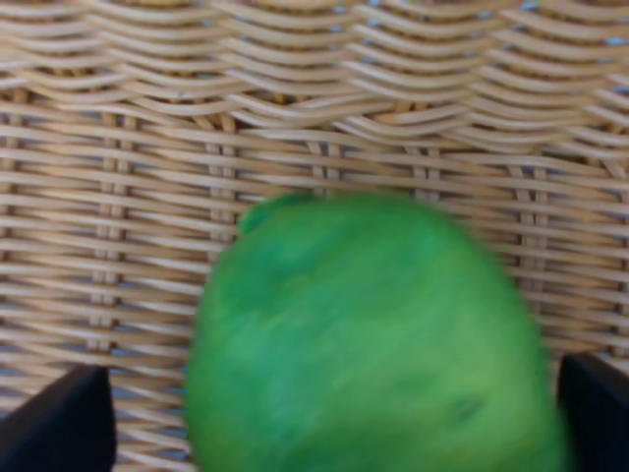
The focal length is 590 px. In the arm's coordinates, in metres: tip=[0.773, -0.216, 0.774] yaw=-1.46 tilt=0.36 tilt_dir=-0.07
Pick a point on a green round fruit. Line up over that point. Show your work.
Green round fruit: at (372, 334)
Spot straight below the gripper: (336, 392)
Gap right in the picture ≈ 0.003 m
Gap up in the picture ≈ 0.017 m
Picture right, in the arm's axes = (cos(yaw), sin(yaw)) = (cos(-1.46), sin(-1.46)) = (0.111, -0.994)
Picture up, in the arm's axes = (-sin(yaw), cos(yaw)) = (0.994, 0.111)
Move = gap right * picture right + gap up * picture up = 0.003 * (0.111, -0.994) + 0.017 * (0.994, 0.111) = (0.017, -0.001) m
New position = tip + move = (0.773, -0.216) + (0.017, -0.001) = (0.790, -0.217) m
Distance to move = sqrt(0.017^2 + (-0.001)^2) = 0.017 m
Lined up before moving (within 0.02 m)? 0.017 < 0.02, so yes
